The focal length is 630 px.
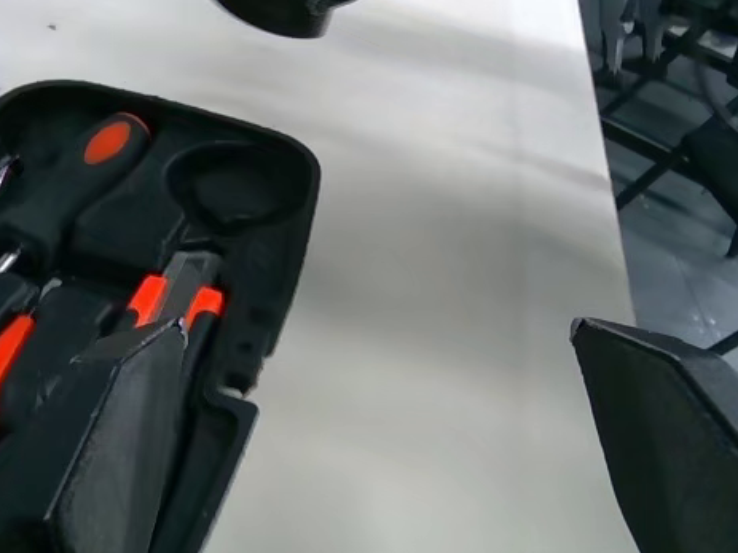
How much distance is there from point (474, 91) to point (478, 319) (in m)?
0.199

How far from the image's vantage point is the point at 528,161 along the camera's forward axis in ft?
1.159

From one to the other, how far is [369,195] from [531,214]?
0.083 meters

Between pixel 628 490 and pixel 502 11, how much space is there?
0.500 metres

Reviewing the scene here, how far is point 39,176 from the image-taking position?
0.762 ft

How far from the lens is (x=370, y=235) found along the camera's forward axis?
0.915 feet

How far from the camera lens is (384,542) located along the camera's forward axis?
178mm

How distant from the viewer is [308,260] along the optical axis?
0.258m

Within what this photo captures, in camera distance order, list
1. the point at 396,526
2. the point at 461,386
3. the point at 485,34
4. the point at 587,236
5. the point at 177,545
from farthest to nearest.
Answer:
the point at 485,34
the point at 587,236
the point at 461,386
the point at 396,526
the point at 177,545

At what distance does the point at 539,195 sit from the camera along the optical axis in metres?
0.332

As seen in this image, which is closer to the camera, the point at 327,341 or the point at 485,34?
the point at 327,341

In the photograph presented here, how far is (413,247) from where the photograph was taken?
0.915 feet

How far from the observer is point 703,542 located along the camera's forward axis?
7.0cm

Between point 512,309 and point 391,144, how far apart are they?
12.0 centimetres

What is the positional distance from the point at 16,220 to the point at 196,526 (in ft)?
0.408

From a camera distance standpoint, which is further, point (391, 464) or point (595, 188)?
point (595, 188)

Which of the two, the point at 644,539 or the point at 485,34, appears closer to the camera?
the point at 644,539

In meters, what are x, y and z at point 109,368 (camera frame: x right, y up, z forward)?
(-0.031, -0.011, 0.072)

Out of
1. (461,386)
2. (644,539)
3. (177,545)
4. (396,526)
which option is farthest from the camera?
(461,386)

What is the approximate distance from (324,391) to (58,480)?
15.7 cm

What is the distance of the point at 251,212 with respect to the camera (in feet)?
0.802

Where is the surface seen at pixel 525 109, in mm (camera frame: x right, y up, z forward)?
(95, 103, 398)

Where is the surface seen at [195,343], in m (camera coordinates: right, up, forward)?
(-0.054, -0.021, 0.190)
